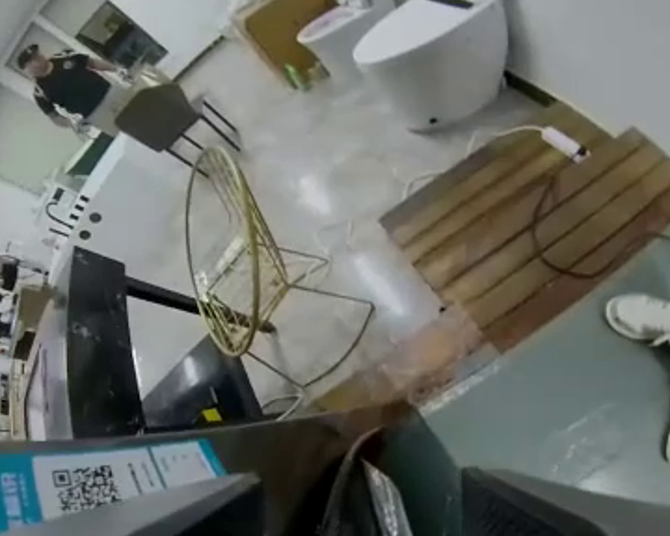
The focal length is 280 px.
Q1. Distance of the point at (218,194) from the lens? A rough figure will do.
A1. 75 inches

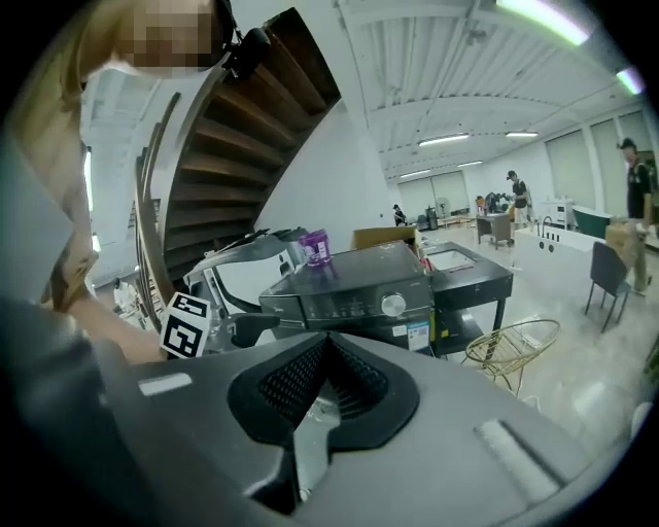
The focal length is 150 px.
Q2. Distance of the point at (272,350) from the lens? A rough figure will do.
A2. 3 inches

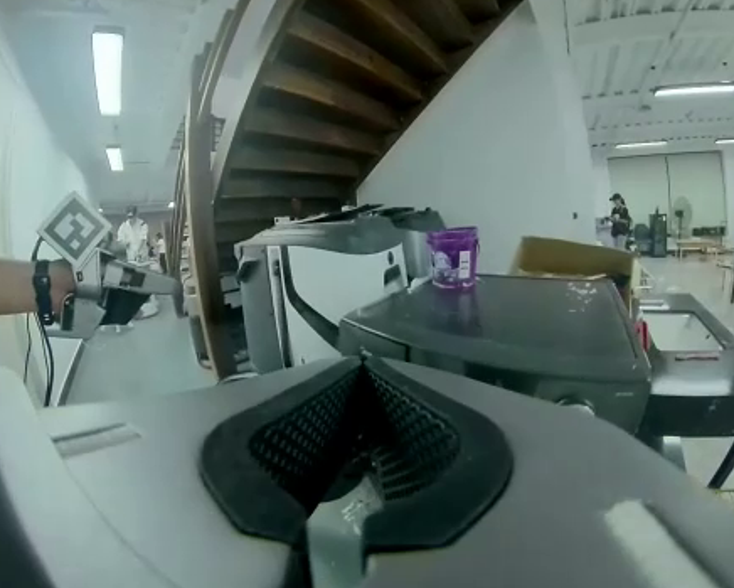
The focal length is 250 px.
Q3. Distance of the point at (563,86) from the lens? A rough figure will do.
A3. 43 inches

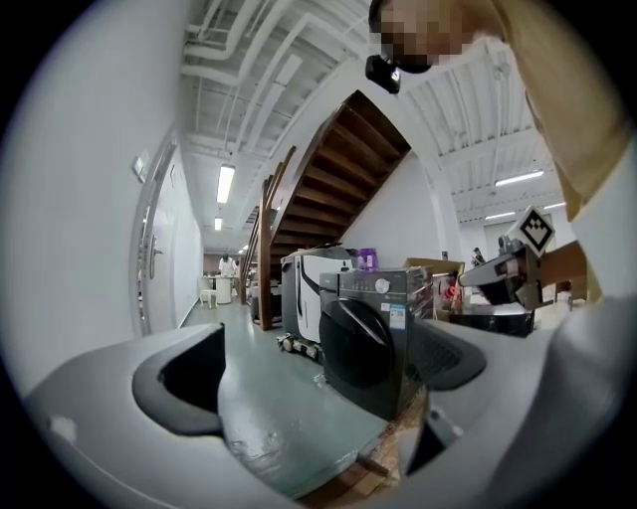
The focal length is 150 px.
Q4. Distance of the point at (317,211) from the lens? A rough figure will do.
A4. 86 inches

